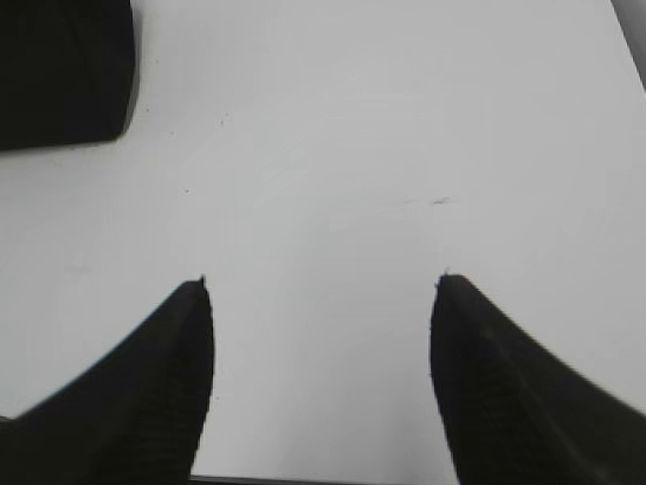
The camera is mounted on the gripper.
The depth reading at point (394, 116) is 417 mm.
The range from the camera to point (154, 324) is 98 mm.
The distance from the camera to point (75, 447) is 67 mm.
